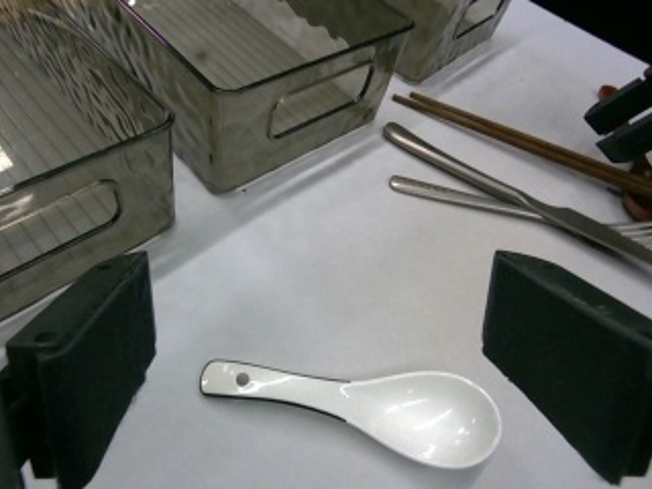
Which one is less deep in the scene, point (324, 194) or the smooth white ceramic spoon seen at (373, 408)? smooth white ceramic spoon seen at (373, 408)
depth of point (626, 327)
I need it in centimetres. 7
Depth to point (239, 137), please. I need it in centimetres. 24
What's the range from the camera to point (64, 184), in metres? 0.17
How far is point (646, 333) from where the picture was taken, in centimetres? 7
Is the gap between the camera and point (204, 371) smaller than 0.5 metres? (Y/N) Y
